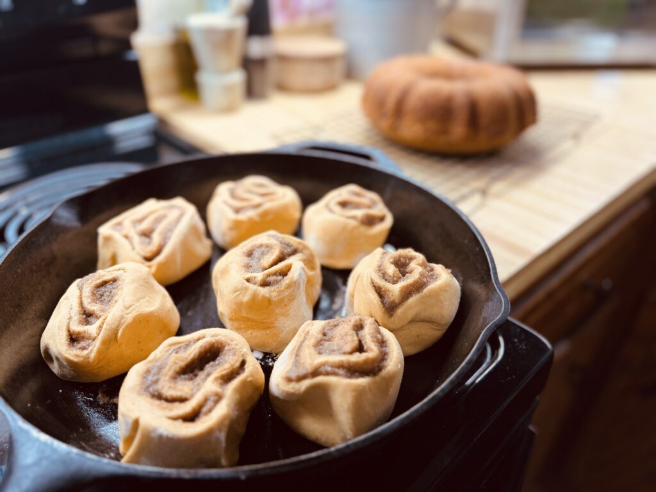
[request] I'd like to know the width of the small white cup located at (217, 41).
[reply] 79 mm
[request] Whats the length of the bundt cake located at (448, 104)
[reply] 225 mm
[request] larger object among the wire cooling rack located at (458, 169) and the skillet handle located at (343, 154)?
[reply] the wire cooling rack
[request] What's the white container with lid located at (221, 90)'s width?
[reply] 68 mm
